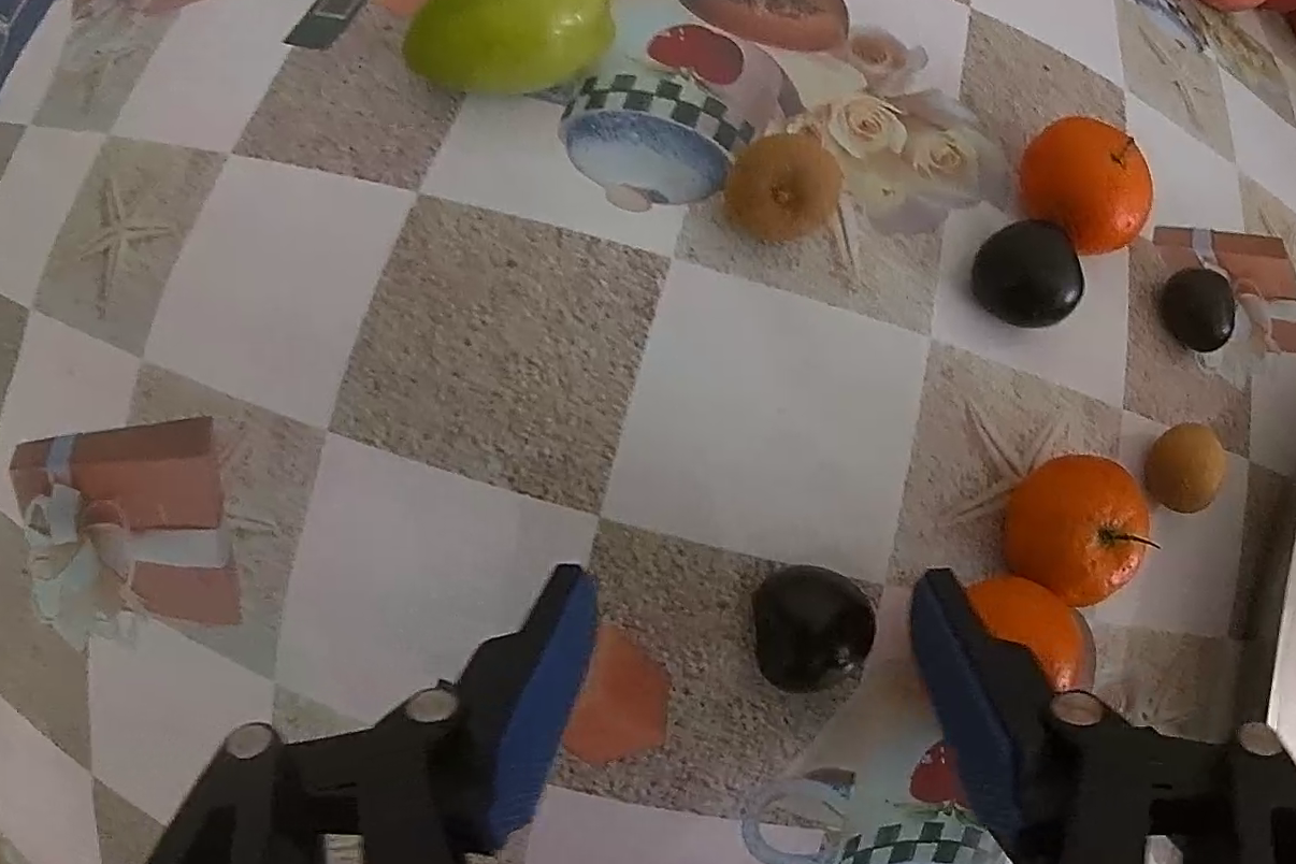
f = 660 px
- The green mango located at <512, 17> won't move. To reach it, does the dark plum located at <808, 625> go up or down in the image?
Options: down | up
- up
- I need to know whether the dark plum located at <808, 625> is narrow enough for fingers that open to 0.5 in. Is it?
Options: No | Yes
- No
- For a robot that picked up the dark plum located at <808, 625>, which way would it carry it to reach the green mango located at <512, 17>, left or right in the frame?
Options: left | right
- left
